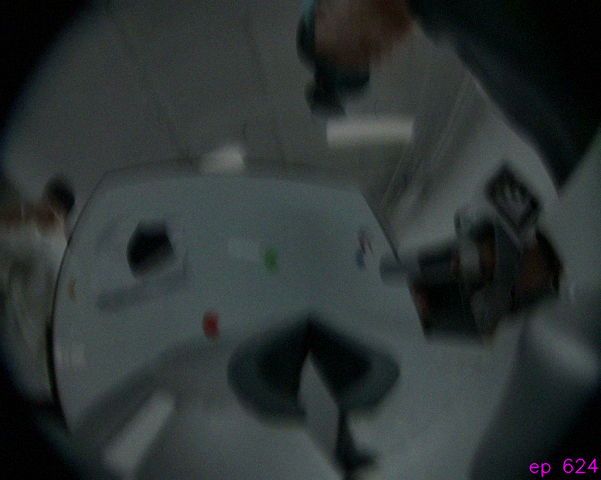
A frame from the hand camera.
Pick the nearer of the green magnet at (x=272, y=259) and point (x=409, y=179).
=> The green magnet at (x=272, y=259) is nearer the lens.
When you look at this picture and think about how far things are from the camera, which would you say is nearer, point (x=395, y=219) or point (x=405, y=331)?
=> Point (x=405, y=331) is closer.
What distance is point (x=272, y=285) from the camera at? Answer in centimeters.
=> It's 30 cm away.
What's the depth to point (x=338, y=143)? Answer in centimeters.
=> 221 cm or so.
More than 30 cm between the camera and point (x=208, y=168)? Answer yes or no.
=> Yes
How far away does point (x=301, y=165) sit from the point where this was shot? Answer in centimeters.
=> Approximately 252 cm.
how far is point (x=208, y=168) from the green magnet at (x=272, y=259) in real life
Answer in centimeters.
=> About 43 cm.
